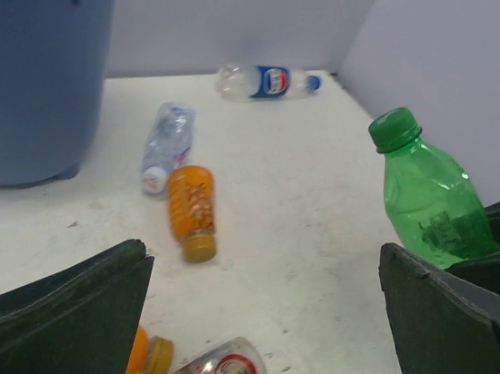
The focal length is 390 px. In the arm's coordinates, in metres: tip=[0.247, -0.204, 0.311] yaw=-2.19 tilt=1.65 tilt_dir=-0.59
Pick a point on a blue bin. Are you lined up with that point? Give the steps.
Blue bin: at (1, 73)
Where the gripper would land if lowered straight down: below the picture
Offset right in the picture ≈ -0.206 m
Offset up in the picture ≈ 0.219 m
Picture right, in the arm's axes = (cos(yaw), sin(yaw)) = (cos(-2.19), sin(-2.19)) = (-0.580, -0.814)
Picture up, in the arm's axes = (-sin(yaw), cos(yaw)) = (0.814, -0.580)
Move = offset right × picture right + offset up × picture up = -0.206 × (-0.580, -0.814) + 0.219 × (0.814, -0.580) = (0.298, 0.041) m
New position = tip + move = (0.247, -0.204) + (0.298, 0.041) = (0.545, -0.163) m
Length of the move = √(0.298² + 0.041²) = 0.301 m
Lined up (within 0.02 m)? 0.301 ≥ 0.02, so no
